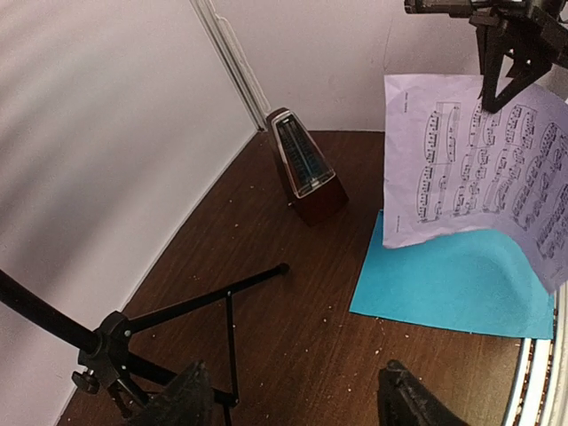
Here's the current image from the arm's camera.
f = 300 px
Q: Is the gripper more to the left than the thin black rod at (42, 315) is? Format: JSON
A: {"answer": false}
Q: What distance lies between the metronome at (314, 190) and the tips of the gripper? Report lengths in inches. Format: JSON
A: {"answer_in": 16.7}
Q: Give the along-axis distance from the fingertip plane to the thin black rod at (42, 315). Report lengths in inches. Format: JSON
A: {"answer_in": 1.9}
